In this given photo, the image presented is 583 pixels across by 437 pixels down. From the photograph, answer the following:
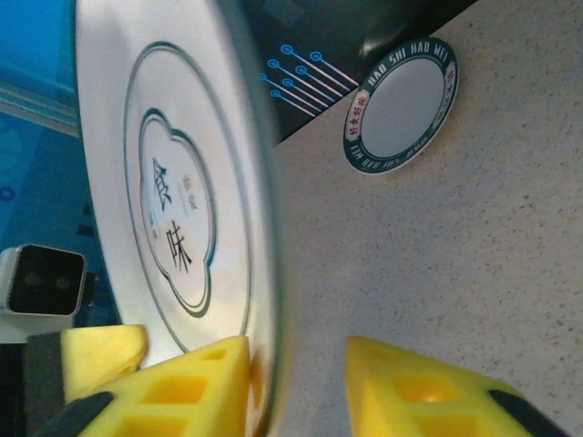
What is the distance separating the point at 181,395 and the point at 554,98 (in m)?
0.370

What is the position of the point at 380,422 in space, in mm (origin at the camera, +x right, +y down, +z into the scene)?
(14, 33, 58)

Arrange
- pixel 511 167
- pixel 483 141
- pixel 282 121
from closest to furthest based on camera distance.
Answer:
pixel 511 167 → pixel 483 141 → pixel 282 121

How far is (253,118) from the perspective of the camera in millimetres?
72

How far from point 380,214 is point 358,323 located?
135 millimetres

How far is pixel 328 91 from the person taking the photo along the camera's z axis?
578 mm

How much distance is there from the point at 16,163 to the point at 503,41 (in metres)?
0.786

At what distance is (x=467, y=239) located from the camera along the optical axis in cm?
33.9

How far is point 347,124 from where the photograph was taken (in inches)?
20.66

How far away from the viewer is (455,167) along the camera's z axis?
0.371 metres

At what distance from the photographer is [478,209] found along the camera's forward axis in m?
0.337

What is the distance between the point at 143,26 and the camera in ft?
0.344

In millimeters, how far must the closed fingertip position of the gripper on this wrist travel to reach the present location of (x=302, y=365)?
427

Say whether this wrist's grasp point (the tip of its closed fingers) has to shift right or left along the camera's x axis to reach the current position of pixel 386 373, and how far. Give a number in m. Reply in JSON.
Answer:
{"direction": "right", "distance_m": 0.017}

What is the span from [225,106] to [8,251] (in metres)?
0.205

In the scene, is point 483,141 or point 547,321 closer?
point 547,321

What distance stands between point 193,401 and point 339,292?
16.04 inches

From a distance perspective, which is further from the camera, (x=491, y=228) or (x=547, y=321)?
(x=491, y=228)

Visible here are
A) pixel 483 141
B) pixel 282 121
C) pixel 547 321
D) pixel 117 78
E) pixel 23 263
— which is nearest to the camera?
pixel 117 78

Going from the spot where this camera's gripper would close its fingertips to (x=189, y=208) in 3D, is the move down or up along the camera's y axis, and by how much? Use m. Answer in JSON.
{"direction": "up", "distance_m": 0.039}

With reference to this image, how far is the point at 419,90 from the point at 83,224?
643mm

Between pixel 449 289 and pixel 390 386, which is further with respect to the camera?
pixel 449 289

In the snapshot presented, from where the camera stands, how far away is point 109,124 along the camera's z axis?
0.159 metres

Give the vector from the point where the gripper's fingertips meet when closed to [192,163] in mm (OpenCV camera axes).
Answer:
(-31, -52, 11)

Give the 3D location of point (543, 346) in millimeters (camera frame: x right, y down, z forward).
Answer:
(189, 94, 266)

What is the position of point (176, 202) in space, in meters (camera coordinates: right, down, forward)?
(-0.040, -0.007, 0.123)

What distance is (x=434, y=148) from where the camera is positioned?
1.307ft
